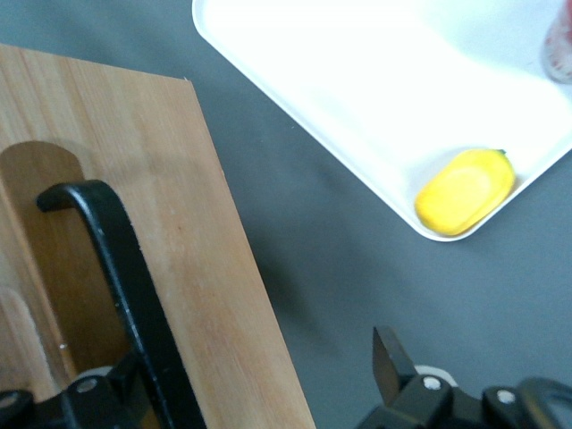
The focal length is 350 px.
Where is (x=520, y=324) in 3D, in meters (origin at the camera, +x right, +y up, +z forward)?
(0.202, -0.097, 0.299)

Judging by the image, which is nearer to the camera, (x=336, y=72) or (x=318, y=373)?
(x=336, y=72)

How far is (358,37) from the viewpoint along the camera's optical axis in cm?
31.2

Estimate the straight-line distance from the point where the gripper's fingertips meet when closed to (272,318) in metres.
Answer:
0.048

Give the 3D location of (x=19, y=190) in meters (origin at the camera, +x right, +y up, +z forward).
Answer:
(-0.098, 0.009, 0.123)

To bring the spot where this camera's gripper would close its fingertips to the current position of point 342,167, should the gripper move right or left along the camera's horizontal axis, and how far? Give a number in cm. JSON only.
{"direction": "right", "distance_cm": 6.3}

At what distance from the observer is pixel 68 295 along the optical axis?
0.418 ft

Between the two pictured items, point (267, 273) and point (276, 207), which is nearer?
point (276, 207)

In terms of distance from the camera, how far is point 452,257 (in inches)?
12.41

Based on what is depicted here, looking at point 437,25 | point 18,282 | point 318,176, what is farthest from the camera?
point 318,176

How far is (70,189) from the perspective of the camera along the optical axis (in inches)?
4.23

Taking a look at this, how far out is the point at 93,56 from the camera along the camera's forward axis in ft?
1.632

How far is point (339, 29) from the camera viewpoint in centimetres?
31.9

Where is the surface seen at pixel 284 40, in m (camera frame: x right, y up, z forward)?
(-0.005, 0.177, 0.347)

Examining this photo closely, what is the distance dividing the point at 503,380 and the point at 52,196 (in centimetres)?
37.9

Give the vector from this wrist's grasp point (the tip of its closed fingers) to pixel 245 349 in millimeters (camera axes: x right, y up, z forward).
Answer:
(-14, -18, 27)

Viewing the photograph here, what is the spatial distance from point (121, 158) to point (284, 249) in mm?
265

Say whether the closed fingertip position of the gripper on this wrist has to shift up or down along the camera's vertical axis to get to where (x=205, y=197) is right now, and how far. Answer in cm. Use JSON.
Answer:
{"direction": "up", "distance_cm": 6.3}

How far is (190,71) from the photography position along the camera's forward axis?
0.416 metres

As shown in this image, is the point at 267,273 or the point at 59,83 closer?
the point at 59,83

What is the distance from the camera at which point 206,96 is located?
16.23 inches

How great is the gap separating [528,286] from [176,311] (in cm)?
28.8

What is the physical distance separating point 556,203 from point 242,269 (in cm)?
25.0

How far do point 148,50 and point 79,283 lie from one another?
1.324 feet

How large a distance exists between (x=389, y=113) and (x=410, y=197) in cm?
8.0

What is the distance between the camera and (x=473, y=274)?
0.309m

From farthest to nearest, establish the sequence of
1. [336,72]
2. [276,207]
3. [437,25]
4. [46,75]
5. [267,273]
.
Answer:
[267,273] → [276,207] → [336,72] → [437,25] → [46,75]
